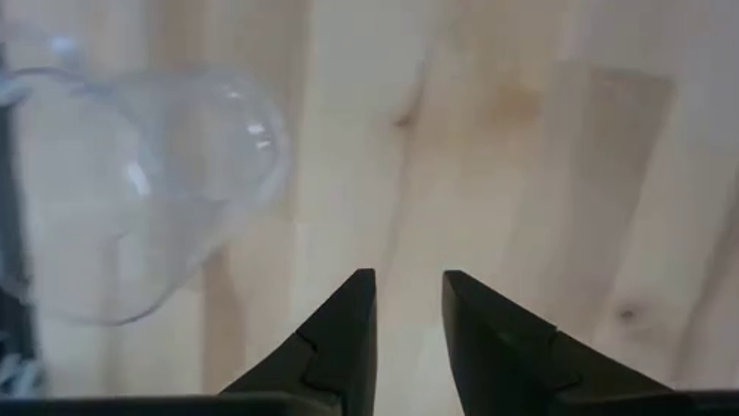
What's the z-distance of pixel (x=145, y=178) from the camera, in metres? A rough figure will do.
approx. 0.22 m
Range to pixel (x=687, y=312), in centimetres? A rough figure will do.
approx. 19 cm
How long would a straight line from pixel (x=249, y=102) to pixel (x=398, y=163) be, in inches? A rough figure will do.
approx. 3 in
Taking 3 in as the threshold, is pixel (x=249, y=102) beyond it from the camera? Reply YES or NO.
YES
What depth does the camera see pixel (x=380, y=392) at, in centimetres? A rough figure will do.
approx. 24 cm
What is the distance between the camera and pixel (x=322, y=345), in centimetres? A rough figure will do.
approx. 7 cm
